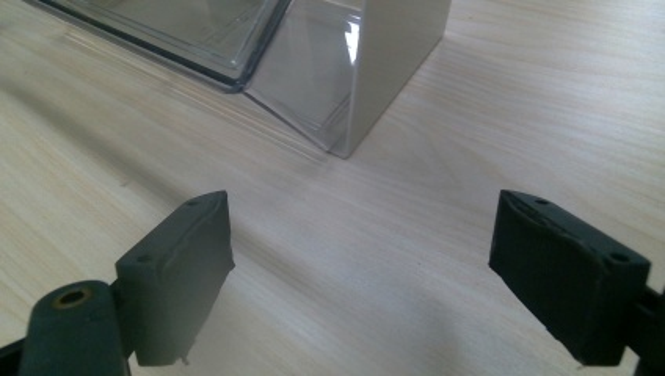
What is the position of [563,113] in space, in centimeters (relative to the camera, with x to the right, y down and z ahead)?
(13.0, -4.2, 19.0)

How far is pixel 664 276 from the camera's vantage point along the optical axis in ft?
0.456

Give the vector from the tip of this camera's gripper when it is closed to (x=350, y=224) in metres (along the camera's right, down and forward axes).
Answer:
(0.000, 0.011, 0.047)

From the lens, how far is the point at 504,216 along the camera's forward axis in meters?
0.090

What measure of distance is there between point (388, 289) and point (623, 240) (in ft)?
0.347

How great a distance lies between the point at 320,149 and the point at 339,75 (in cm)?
6.1

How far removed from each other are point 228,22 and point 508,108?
8.19 inches

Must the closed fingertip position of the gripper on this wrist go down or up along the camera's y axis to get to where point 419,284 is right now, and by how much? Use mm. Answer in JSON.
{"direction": "down", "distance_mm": 34}

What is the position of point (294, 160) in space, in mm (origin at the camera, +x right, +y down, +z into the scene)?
(-20, -14, 183)

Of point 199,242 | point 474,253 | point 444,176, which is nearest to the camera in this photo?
point 199,242

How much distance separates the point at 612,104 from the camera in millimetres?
192

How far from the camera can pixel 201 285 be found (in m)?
0.080

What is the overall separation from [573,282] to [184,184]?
169 millimetres

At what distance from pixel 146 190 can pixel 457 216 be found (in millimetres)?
157

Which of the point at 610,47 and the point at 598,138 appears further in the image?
the point at 610,47

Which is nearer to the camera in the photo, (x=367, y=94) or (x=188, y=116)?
(x=367, y=94)

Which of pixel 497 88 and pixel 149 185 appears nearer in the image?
pixel 149 185

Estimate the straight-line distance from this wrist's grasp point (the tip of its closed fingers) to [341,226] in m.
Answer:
0.049

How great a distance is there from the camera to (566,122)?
0.611 feet

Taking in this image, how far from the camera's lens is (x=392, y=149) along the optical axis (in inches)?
7.21

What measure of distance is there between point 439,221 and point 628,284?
3.75 inches

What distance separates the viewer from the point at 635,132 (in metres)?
0.180

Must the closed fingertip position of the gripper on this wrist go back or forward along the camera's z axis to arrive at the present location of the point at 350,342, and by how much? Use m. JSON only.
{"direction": "forward", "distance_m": 0.019}

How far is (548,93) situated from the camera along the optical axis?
0.655 feet

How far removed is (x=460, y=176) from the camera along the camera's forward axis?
171mm

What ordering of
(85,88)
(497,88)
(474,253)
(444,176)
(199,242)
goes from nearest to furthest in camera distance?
1. (199,242)
2. (474,253)
3. (444,176)
4. (497,88)
5. (85,88)

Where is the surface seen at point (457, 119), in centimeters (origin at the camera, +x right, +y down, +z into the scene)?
(7.1, -3.8, 19.2)
